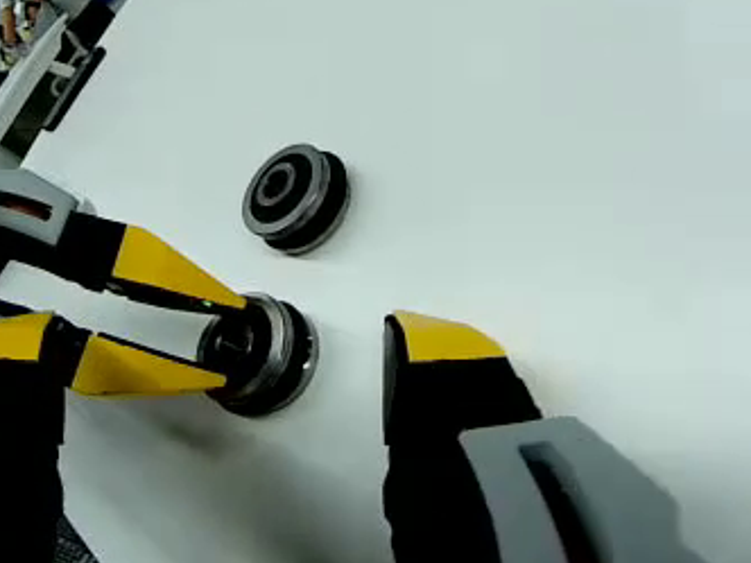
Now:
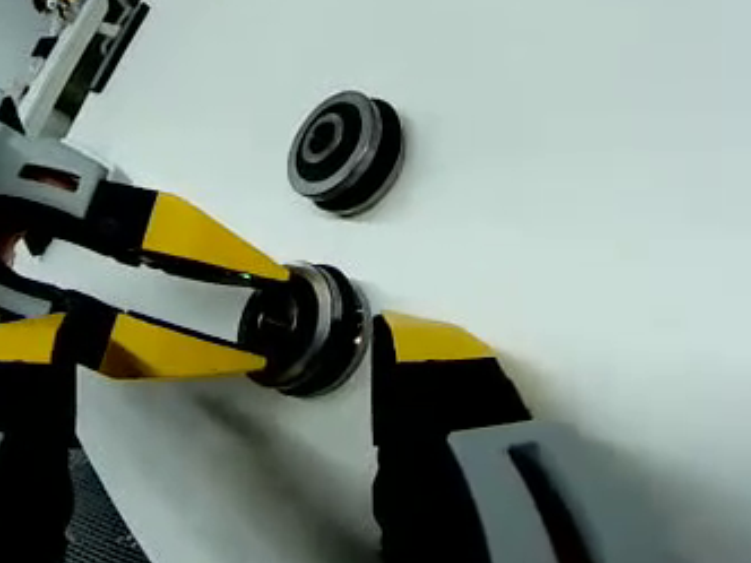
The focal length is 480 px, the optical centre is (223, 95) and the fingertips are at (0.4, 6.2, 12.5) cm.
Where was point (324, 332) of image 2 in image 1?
[276, 356]
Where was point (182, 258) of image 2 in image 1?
[147, 286]
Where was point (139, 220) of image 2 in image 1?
[109, 249]
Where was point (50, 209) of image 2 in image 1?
[23, 235]
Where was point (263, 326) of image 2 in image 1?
[221, 349]
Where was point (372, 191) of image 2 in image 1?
[318, 232]
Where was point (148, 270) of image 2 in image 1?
[112, 296]
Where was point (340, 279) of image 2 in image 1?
[291, 309]
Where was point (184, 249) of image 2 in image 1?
[150, 277]
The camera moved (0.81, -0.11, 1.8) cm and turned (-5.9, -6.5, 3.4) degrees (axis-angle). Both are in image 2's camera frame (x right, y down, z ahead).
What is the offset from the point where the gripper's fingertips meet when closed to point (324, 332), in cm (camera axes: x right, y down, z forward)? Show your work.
Same point in image 1: (276, 356)
Lens distortion: too large to triangulate
Estimated depth ≈ 11.8 cm
Right of the camera ≈ 2.8 cm
Down from the camera ≈ 6.5 cm
From the fingertips = (right, down, depth) - fingertips = (2.8, 6.5, 11.8) - (0.4, 6.2, 12.5) = (2.4, 0.3, -0.7) cm
Between the fingers? maybe
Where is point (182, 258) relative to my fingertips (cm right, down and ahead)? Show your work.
Same point in image 1: (147, 286)
Lens distortion: small
Corrected for the turn = (147, 286) rotated by (5.9, 6.5, -3.4) degrees = (213, 232)
Disparity in x = 213 - 182 = 31 px
Pixels from centre = 213 - 223 = -10 px
Depth = (focal length × move right - pixels from centre × move ahead) / disparity = (480 × 0.81 - (-10) × 1.8) / 31 = (388.8 - (-18)) / 31 = 406.8 / 31 = 13.1 cm
Right of the camera ≈ -1.2 cm
Down from the camera ≈ 4.7 cm
From the fingertips = (right, down, depth) - fingertips = (-1.2, 4.7, 13.1) - (0.4, 6.2, 12.5) = (-1.6, -1.5, 0.6) cm
Between the fingers? maybe
